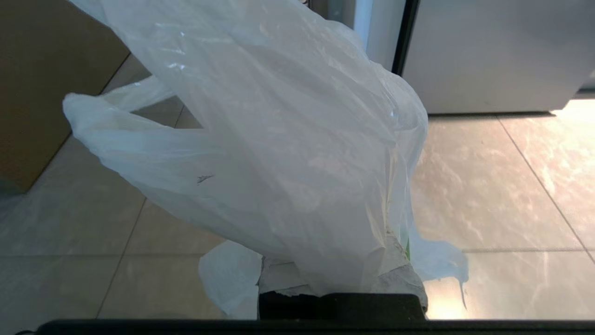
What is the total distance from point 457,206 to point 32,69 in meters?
1.40

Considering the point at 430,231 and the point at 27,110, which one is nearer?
the point at 430,231

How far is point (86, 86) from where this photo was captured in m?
1.20

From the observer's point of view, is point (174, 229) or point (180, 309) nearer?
point (180, 309)

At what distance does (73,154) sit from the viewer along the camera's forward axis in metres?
1.06

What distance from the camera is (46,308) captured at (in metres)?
0.71

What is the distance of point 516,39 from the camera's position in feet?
2.94

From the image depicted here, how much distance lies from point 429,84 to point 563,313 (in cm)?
71.4

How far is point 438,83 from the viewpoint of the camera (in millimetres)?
1007

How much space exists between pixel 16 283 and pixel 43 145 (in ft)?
1.53

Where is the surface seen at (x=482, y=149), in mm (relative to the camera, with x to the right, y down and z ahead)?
(617, -63, 1006)

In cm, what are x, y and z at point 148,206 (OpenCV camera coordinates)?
(-45.7, 11.6, 89.9)

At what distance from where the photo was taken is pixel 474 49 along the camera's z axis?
920 mm

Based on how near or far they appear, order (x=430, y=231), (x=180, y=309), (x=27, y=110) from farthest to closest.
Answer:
(x=27, y=110)
(x=430, y=231)
(x=180, y=309)

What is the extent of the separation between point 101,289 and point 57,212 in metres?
0.33

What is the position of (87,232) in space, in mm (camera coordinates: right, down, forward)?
(-606, 183, 846)

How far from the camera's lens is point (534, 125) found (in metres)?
1.08

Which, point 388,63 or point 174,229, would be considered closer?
point 174,229

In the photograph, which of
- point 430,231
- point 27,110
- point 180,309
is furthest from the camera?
point 27,110

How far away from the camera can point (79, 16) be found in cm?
117.9

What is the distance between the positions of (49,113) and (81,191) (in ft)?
1.07

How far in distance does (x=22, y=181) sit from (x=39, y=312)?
451mm

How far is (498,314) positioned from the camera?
26.08 inches
